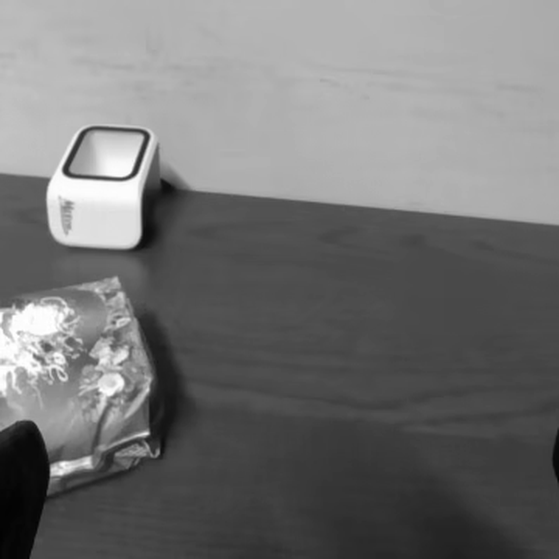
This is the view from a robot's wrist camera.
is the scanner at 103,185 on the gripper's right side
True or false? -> False
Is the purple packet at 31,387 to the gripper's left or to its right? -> Left
